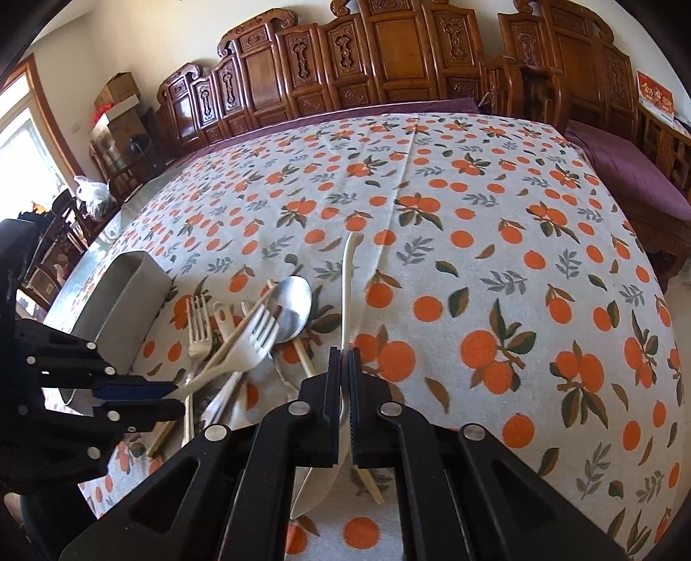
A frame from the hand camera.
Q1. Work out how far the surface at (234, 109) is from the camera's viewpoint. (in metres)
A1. Somewhere near 1.164 metres.

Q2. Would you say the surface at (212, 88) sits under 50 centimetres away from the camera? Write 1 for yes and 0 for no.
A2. 0

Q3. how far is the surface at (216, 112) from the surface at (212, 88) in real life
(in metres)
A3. They're about 0.173 metres apart.

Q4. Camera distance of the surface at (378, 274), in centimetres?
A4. The camera is 20.9 centimetres from the surface at (378, 274).

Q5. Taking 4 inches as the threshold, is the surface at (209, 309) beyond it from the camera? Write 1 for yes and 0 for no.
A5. 1

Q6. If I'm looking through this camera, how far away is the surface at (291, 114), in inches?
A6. Estimated at 43.6 inches.

